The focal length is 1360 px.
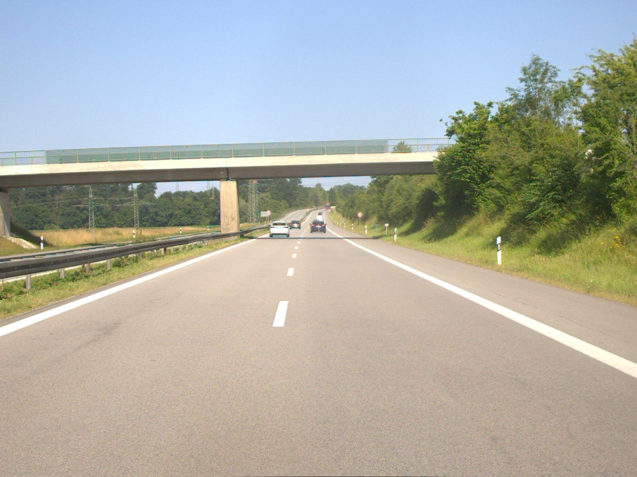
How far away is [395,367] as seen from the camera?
13.9m

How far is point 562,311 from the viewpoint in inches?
869

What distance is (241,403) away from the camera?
11142mm

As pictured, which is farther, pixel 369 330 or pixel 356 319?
pixel 356 319

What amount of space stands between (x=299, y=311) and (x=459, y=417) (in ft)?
38.4

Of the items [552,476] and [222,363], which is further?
[222,363]

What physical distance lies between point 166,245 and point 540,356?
117 feet

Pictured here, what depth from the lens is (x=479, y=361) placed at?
1441 centimetres

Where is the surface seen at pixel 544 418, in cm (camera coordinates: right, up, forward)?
(171, -136, 1033)

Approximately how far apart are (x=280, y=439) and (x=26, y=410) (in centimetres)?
254

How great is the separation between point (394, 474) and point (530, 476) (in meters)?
0.80

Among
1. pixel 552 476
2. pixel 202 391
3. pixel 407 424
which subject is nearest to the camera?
pixel 552 476

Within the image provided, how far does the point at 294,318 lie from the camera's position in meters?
20.6

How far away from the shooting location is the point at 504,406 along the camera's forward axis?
35.9ft

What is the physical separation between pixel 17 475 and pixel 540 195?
50546 millimetres

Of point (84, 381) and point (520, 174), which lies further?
point (520, 174)

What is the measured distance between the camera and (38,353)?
15.2m

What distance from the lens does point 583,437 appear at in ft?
31.0

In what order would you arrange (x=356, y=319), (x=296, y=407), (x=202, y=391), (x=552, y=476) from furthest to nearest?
(x=356, y=319) → (x=202, y=391) → (x=296, y=407) → (x=552, y=476)

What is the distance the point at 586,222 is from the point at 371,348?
38959 millimetres

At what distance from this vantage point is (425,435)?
9527mm

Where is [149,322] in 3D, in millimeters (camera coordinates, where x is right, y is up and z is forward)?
(-2436, -1202, 19667)

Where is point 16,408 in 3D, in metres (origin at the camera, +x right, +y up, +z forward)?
(-2.41, -1.35, 10.93)
